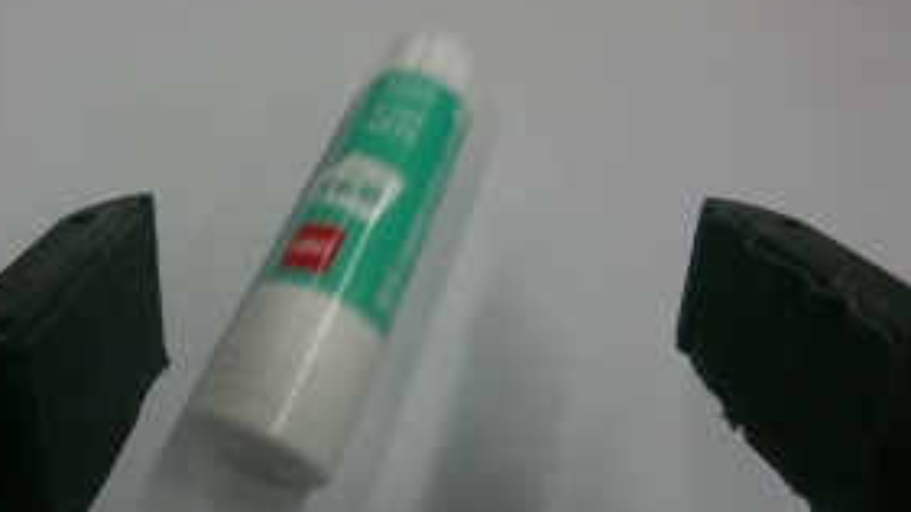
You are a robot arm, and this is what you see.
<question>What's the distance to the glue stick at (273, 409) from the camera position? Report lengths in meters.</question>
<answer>approx. 0.108 meters</answer>
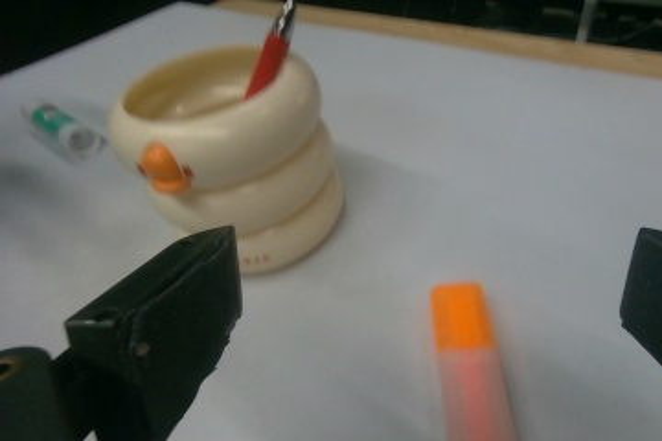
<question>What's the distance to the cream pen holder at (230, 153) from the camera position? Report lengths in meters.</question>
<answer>approx. 0.169 meters</answer>
